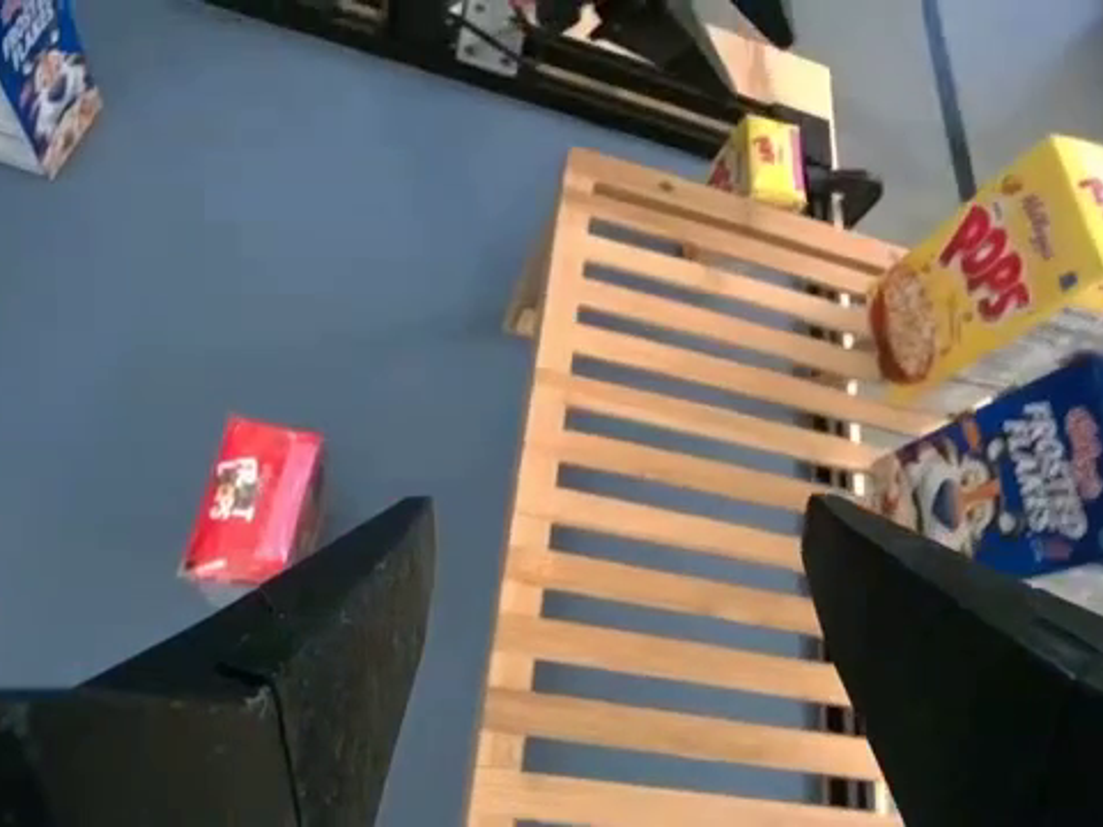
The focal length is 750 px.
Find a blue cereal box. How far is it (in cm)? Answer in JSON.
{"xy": [1055, 483], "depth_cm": 26.0}
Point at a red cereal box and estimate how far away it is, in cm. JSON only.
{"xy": [258, 520], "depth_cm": 31.8}
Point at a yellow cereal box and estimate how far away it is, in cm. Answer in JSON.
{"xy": [1044, 265], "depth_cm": 30.4}
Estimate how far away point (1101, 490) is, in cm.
24.2
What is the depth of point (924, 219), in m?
2.025
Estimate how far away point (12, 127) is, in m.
0.443
